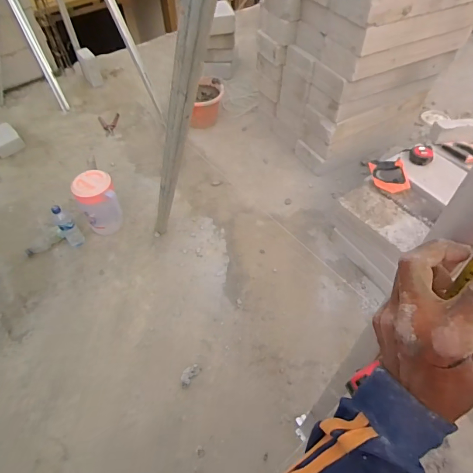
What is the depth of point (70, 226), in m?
1.387
